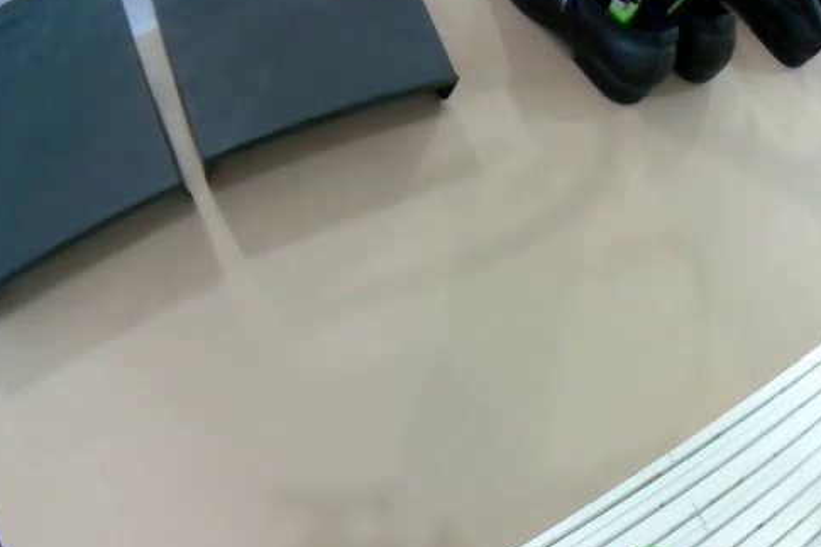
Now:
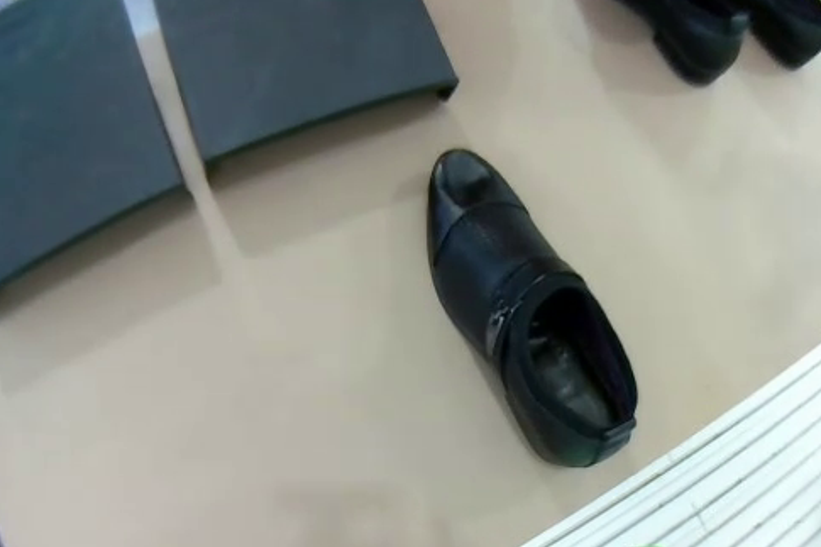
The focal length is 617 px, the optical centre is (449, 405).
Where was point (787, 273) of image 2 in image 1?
[788, 272]
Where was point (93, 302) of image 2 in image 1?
[93, 302]
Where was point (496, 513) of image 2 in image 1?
[497, 514]
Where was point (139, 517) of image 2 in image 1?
[139, 517]
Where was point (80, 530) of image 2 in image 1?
[80, 531]
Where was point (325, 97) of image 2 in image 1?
[325, 96]
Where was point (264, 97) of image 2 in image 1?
[264, 96]
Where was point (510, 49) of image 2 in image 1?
[510, 48]
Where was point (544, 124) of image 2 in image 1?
[544, 123]
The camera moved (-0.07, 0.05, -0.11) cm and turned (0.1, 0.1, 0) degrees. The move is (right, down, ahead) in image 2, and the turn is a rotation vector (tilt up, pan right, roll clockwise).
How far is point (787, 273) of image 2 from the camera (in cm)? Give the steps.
Same point in image 1: (788, 272)
Lens distortion: too large to triangulate
Depth by eye ≈ 55.0 cm
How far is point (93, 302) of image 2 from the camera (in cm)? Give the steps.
Same point in image 1: (93, 302)
Lens distortion: too large to triangulate
Depth by eye ≈ 44.4 cm
